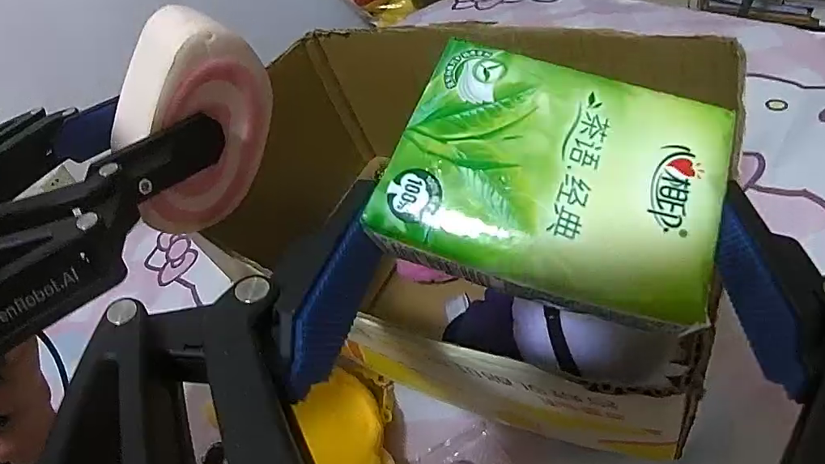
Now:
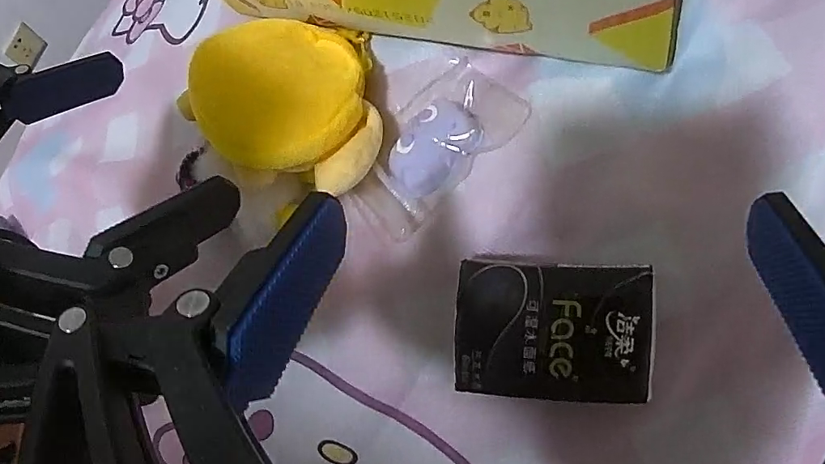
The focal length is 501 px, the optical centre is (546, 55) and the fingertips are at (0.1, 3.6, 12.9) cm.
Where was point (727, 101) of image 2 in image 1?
out of view
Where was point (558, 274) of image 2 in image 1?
out of view
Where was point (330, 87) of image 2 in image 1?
[351, 453]
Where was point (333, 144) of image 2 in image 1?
out of view
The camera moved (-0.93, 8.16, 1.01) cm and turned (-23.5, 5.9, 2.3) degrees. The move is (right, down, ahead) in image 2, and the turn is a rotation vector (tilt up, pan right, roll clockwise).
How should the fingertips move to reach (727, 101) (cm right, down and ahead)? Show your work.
In image 1: out of view, so can't triangulate
Depth ~ 18.7 cm
Right of the camera ~ 7.1 cm
Down from the camera ~ 1.8 cm
Offset = (right, down, depth) - fingertips = (7.1, 1.8, 18.7) - (0.1, 3.6, 12.9) = (7.0, -1.8, 5.8) cm
Between the fingers? no
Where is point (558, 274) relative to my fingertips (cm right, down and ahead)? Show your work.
In image 1: out of view, so can't triangulate
Depth ~ 14.7 cm
Right of the camera ~ 0.4 cm
Down from the camera ~ 6.9 cm
Offset = (right, down, depth) - fingertips = (0.4, 6.9, 14.7) - (0.1, 3.6, 12.9) = (0.3, 3.3, 1.8) cm
Between the fingers? no
